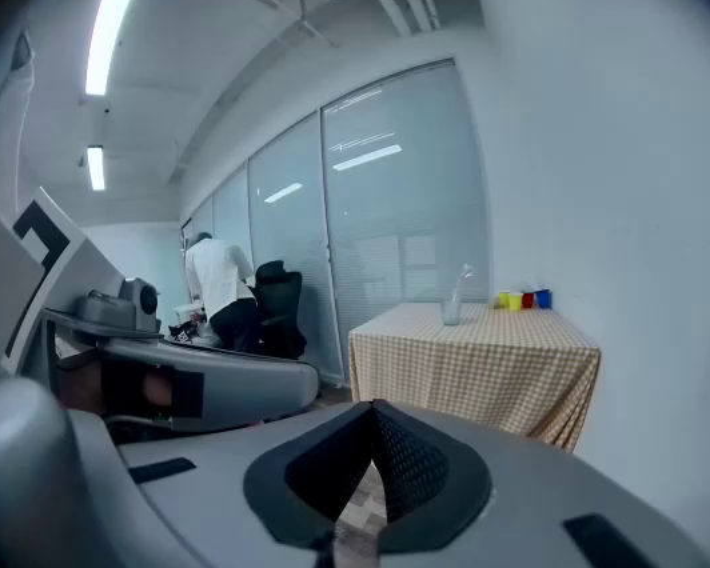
Distance from camera: which is greater, the beige checked cloth located at column 479, row 356 or point column 415, row 270?
[A] the beige checked cloth located at column 479, row 356
[B] point column 415, row 270
Answer: [B]
How far off is point column 457, row 344 from whoever took this picture?
[A] 0.25 m
[B] 0.53 m
Answer: [B]
what is distance of point column 279, row 131 to the camera
[A] 1.72 m
[B] 2.88 m
Answer: [A]
Point column 425, row 162 — depth?
[A] 1.10 m
[B] 1.66 m
Answer: [A]
Determine whether point column 216, row 342 or point column 214, row 150 is closer to the camera.
[A] point column 216, row 342
[B] point column 214, row 150
Answer: [A]
What's the distance from my viewpoint to point column 310, row 168?
[A] 0.89 m
[B] 2.72 m
[C] 1.56 m
[D] 0.51 m
Answer: [C]
Give the 3D distance separating point column 457, row 344 and the beige checked cloth located at column 479, row 356.
[A] 0.02 m
[B] 0.08 m
[C] 0.13 m
[D] 0.04 m
Answer: [B]
